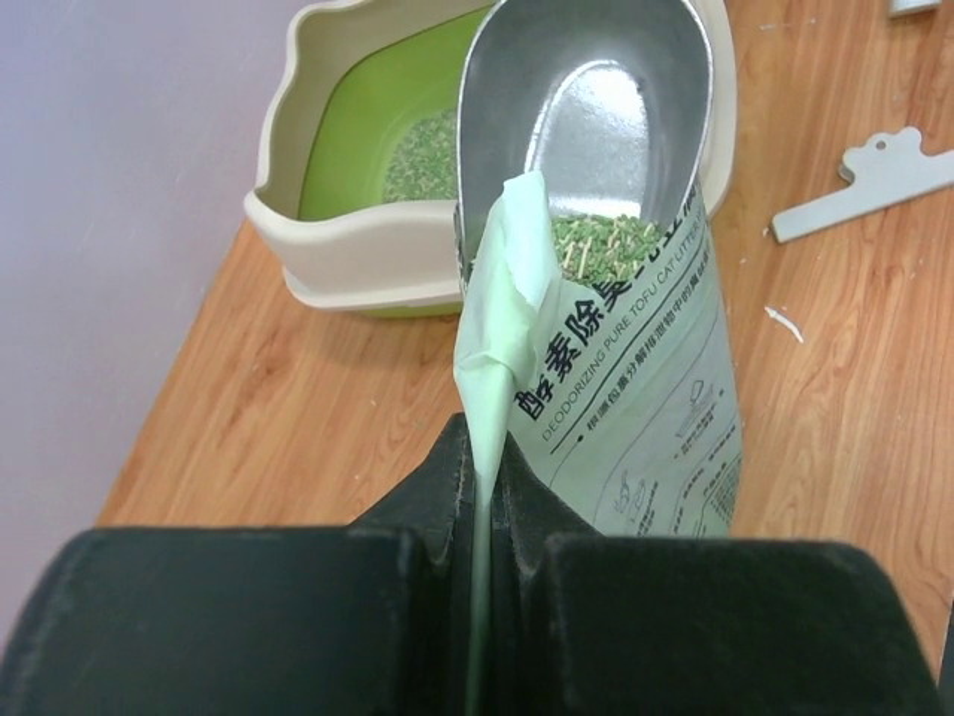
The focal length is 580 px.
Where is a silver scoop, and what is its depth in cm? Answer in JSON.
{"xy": [588, 93], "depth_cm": 19.9}
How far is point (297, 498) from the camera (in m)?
0.508
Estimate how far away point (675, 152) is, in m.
0.188
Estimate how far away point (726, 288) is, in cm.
40.7
